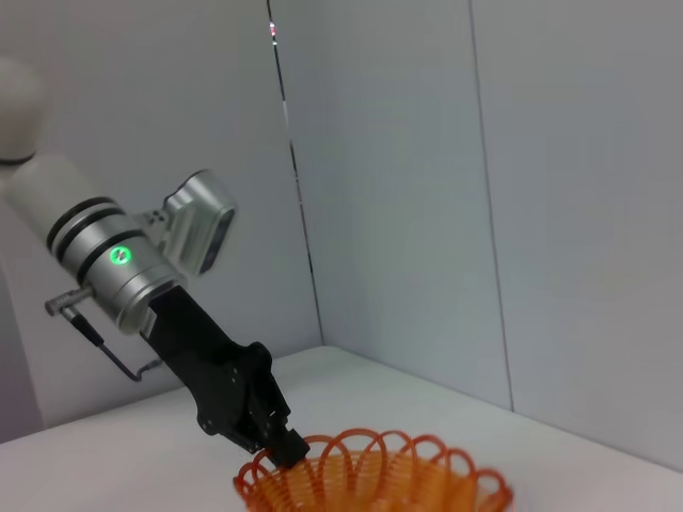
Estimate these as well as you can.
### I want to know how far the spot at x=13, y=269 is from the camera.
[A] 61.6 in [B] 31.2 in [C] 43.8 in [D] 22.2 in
B

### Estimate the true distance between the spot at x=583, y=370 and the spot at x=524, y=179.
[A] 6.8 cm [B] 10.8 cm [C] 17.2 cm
C

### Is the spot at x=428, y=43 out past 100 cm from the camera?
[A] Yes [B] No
B

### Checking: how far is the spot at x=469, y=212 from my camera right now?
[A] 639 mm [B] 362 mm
A

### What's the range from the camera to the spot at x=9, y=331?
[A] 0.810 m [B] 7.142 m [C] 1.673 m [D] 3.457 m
A

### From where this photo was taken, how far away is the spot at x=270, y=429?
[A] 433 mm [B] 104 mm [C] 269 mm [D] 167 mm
A

